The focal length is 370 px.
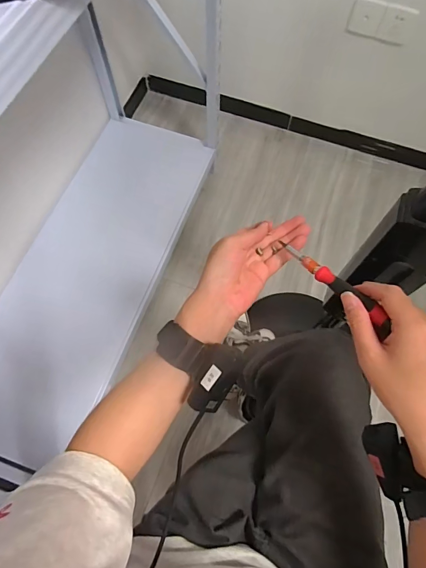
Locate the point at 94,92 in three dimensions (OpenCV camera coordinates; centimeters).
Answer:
(-38.9, -63.2, 121.3)

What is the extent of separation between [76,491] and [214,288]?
223 millimetres

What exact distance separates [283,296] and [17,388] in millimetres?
801

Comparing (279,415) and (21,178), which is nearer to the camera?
(279,415)

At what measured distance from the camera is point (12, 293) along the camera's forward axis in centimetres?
103.8

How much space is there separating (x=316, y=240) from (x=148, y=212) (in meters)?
0.604

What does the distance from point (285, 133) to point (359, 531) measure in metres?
1.396

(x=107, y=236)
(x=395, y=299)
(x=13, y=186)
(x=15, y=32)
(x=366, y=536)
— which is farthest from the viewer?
(x=107, y=236)

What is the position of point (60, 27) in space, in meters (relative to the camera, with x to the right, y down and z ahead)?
(-0.171, -0.289, 0.415)

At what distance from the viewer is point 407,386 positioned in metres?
0.289

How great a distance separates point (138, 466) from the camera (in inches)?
14.92

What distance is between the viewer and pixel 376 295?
12.97 inches

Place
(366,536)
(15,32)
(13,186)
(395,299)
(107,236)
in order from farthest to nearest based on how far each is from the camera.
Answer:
(107,236)
(13,186)
(366,536)
(15,32)
(395,299)

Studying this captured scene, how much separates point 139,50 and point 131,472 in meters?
1.454

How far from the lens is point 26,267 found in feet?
3.490

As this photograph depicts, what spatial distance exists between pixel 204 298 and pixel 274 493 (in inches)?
11.44

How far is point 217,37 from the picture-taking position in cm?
94.6

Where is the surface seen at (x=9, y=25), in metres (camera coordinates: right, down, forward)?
(-0.192, -0.244, 0.350)

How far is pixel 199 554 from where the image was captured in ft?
1.431

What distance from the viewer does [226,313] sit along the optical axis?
38.5 cm

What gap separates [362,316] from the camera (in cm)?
32.3

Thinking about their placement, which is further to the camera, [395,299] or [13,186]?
[13,186]

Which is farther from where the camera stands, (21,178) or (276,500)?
(21,178)
